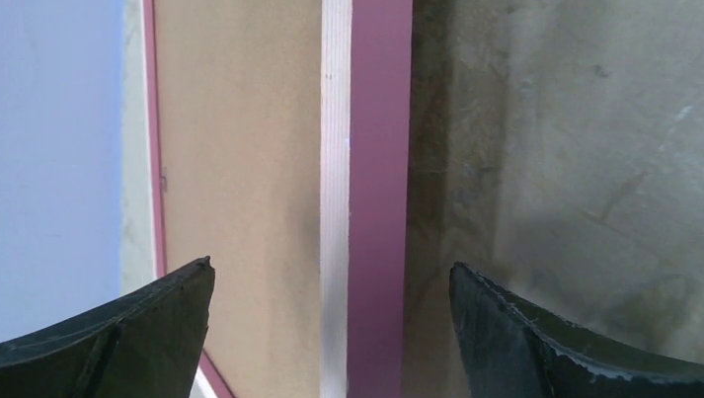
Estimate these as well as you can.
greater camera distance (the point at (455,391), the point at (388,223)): the point at (455,391)
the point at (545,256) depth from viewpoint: 0.14m
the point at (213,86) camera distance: 0.29m
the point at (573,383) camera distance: 0.07m
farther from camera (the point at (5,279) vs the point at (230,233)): the point at (5,279)
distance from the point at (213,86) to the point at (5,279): 0.42m
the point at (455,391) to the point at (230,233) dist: 0.18m
